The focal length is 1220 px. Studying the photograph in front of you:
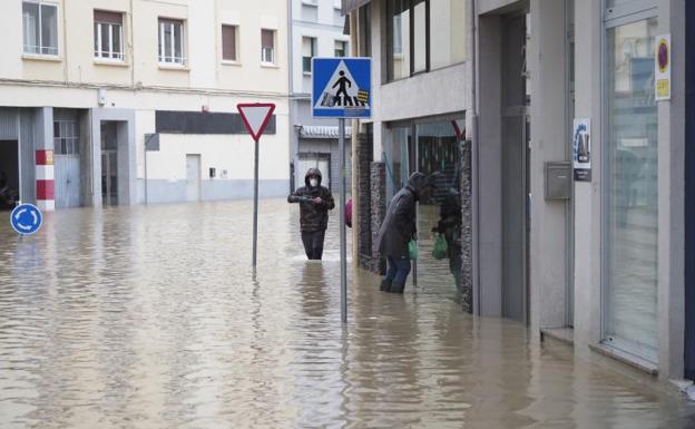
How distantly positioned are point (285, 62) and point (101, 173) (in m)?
10.7

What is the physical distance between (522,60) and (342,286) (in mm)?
3006

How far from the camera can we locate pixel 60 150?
144 feet

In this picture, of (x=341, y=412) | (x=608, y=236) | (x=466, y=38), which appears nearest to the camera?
(x=341, y=412)

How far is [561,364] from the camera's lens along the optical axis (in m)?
9.94

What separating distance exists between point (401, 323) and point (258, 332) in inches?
62.2

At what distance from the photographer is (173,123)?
47.7 metres

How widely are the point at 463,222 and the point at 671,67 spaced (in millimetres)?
5579

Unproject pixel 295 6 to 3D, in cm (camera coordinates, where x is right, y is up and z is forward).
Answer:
(-225, 907, 5331)

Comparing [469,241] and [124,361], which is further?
[469,241]

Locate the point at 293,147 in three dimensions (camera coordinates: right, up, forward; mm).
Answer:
(-2360, 2920, 53500)

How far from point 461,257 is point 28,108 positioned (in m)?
31.1

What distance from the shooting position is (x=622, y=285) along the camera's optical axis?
941cm

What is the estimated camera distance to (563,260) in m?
11.0

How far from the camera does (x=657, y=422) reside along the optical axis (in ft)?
25.1

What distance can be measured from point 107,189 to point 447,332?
35487 mm

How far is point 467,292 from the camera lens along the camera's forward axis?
13.5 metres

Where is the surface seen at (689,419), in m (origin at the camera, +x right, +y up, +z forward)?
(2.15, -1.28, 7.67)

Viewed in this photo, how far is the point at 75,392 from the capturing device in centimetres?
891

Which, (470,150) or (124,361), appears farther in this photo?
(470,150)

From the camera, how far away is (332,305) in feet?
47.0

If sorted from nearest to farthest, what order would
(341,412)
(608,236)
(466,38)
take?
(341,412)
(608,236)
(466,38)

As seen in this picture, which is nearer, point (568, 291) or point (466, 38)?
point (568, 291)
